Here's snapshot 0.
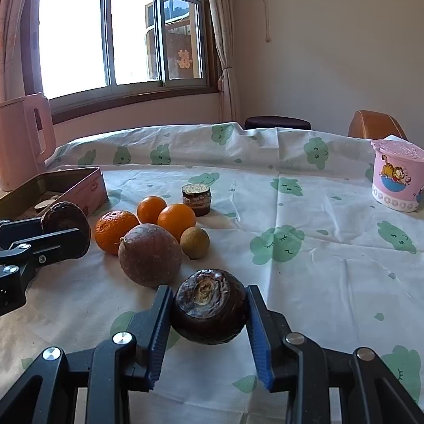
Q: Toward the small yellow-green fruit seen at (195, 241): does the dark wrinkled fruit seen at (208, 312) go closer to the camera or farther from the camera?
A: Farther.
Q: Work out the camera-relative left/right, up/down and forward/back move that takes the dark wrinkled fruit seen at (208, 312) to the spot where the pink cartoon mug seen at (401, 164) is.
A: Right by 10.0 in, then up by 4.7 in, then forward by 5.2 in.
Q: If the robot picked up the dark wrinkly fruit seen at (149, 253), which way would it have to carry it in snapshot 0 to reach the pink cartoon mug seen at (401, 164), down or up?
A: Up.
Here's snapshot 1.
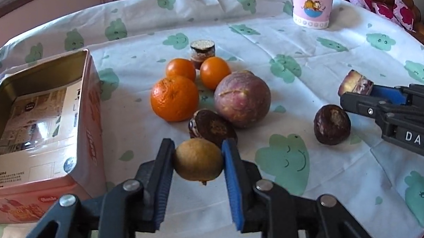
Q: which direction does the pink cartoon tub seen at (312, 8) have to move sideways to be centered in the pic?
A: Left.
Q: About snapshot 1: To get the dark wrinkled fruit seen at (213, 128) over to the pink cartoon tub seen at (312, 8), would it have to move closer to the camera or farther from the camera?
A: Farther.
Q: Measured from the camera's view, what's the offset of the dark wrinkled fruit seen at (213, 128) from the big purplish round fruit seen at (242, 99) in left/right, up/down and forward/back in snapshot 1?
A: Left by 0.9 in, then down by 0.9 in, then back by 0.1 in.
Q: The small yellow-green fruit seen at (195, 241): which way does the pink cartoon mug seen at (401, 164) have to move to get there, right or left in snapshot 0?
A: Left.
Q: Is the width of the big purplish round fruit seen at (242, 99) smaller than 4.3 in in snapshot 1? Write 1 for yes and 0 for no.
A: 1
